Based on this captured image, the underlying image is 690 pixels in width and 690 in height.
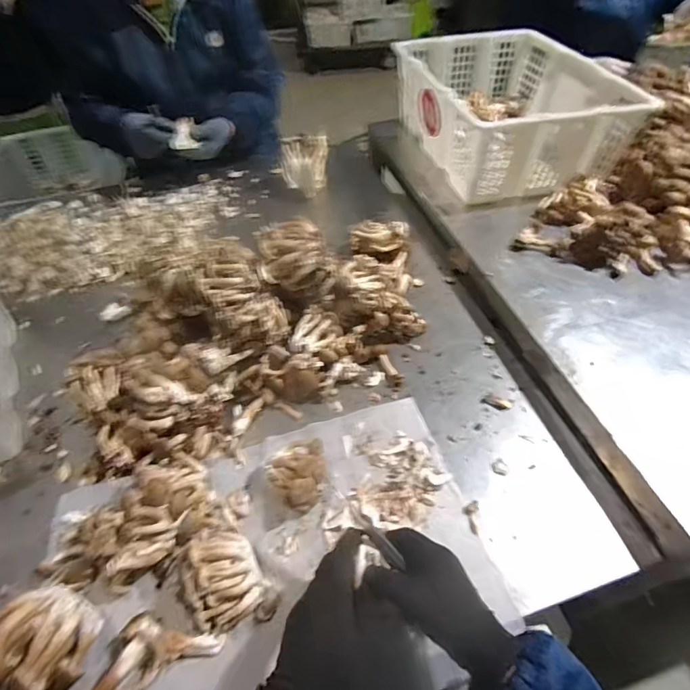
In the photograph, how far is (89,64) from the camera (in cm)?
92.8

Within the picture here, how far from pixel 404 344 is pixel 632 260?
0.405 metres

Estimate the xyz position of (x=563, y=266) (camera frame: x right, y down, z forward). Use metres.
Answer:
(0.361, -0.130, 0.704)

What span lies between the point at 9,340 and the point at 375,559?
657mm

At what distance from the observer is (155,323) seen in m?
0.600

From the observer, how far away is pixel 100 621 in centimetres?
43.4

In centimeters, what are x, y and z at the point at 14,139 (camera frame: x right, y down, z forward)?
(-105.4, -65.7, 135.8)

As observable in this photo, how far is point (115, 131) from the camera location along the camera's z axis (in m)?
0.930

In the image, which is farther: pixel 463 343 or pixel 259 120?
pixel 259 120

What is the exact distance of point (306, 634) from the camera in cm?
34.5

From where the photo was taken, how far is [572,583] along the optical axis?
1.499 feet

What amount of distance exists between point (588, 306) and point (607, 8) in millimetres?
916

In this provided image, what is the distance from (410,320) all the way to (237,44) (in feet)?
2.531

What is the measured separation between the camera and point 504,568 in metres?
0.473

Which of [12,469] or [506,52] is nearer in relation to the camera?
[12,469]

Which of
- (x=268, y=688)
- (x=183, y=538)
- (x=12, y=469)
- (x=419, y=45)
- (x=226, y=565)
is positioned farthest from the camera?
(x=419, y=45)

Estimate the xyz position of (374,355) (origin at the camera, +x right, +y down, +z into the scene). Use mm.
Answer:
(46, 16, 659)

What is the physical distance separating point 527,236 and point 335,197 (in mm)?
465

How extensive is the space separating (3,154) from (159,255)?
3.872 feet

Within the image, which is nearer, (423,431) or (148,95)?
(423,431)

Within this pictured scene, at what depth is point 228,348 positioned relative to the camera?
0.583 m

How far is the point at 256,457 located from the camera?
0.558 metres

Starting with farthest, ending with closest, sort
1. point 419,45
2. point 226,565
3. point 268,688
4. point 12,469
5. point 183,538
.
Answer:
point 419,45 > point 12,469 > point 183,538 > point 226,565 > point 268,688
